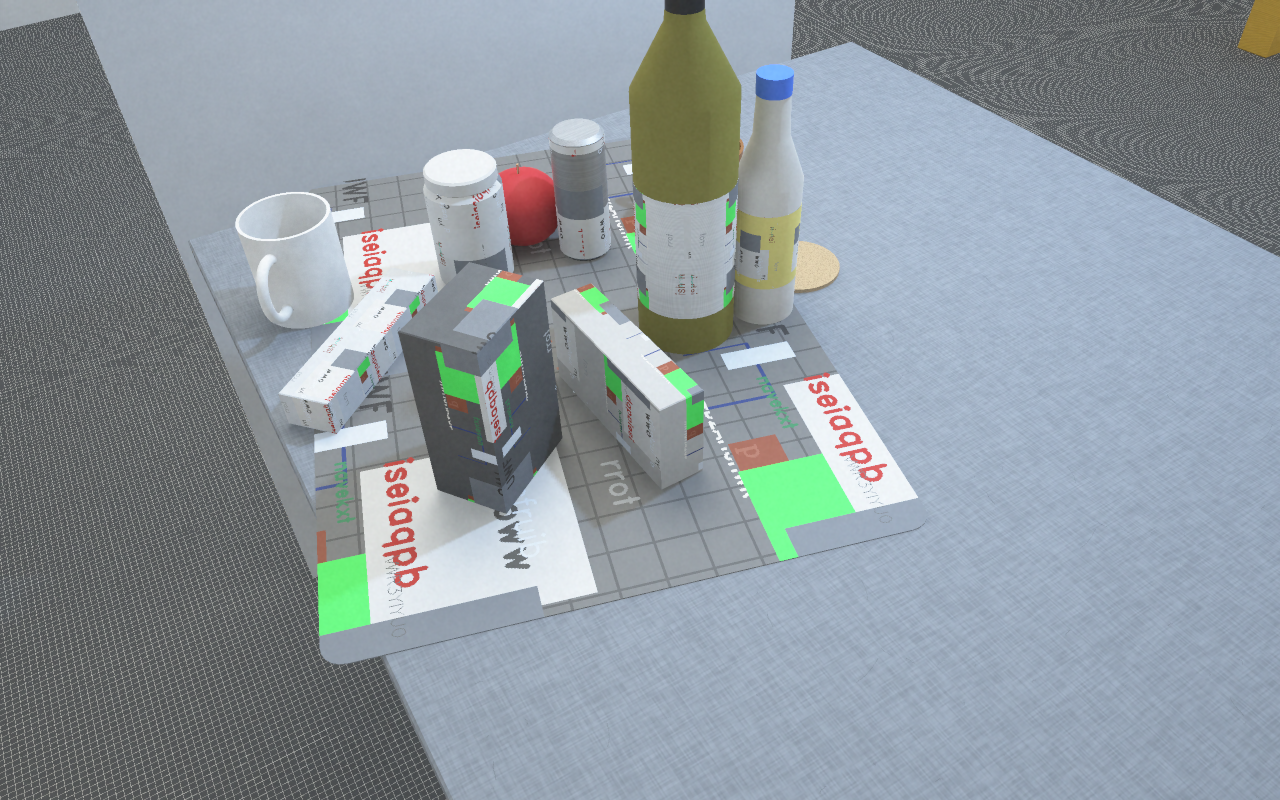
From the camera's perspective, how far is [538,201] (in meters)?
0.985

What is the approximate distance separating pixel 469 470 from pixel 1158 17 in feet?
11.149

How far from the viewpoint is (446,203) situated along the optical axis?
90.4cm

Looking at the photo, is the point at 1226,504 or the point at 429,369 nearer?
the point at 429,369

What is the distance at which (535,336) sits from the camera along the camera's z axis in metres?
0.723

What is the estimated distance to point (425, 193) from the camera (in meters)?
0.918

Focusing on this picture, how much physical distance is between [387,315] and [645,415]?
0.292 metres

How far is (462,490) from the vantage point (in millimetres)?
764

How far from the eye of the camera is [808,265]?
0.984m

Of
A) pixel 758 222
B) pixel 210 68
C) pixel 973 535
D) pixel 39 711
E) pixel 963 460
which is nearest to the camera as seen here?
pixel 973 535

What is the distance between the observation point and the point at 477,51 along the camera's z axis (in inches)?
50.14

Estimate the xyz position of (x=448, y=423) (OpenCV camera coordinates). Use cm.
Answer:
(-13.9, 1.7, 71.5)

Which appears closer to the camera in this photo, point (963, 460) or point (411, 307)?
point (963, 460)

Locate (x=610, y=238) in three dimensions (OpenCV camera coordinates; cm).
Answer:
(-3.0, -16.6, 101.6)

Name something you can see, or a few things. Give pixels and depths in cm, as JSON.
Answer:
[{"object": "box", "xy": [629, 385], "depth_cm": 74.5}]

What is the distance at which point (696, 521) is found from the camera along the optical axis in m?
0.747

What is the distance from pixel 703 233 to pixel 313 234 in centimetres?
35.6

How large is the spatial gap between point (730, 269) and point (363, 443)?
345 millimetres
